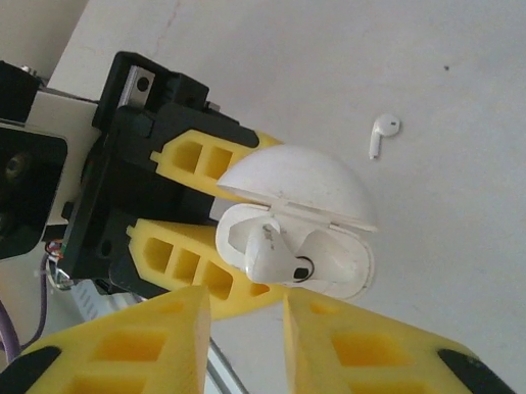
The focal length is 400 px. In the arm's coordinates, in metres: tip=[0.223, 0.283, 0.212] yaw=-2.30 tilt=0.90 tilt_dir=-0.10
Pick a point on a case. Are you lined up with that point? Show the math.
Case: at (353, 268)
Going straight down, the gripper lands at: (433, 273)
Error right in the picture ~ 0.015 m (as if seen from straight overhead; perspective puts the point's pixel left of the landing spot)
Error up in the picture ~ 0.008 m
Picture right, in the arm's axes = (cos(yaw), sin(yaw)) = (cos(-2.30), sin(-2.30)) = (-0.666, -0.746)
Picture up, in the arm's axes = (-sin(yaw), cos(yaw)) = (0.746, -0.666)
Move = error right * picture right + error up * picture up = 0.015 * (-0.666, -0.746) + 0.008 * (0.746, -0.666) = (-0.004, -0.017) m
Target = tip + move = (0.223, 0.283) + (-0.004, -0.017) = (0.219, 0.266) m
Distance to move = sqrt((-0.004)**2 + (-0.017)**2) = 0.017 m
Lined up (within 0.02 m)? 0.017 < 0.02, so yes
